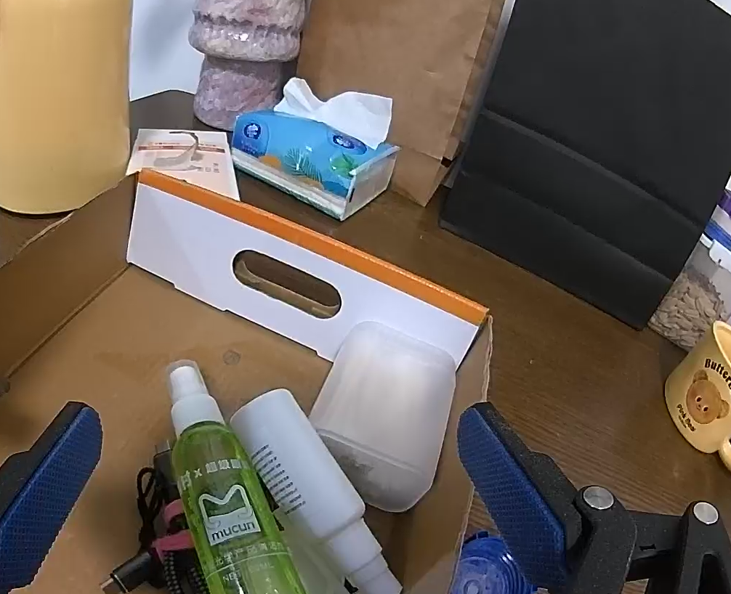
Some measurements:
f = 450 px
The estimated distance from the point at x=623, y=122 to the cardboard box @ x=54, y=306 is 45 centimetres.
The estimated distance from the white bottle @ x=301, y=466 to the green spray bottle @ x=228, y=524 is 3 centimetres.
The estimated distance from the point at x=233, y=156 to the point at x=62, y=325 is 25 centimetres.
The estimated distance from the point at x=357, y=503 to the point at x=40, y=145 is 32 centimetres.
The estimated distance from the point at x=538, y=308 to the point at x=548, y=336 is 3 centimetres.
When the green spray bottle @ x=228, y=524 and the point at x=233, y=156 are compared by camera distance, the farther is the point at x=233, y=156.
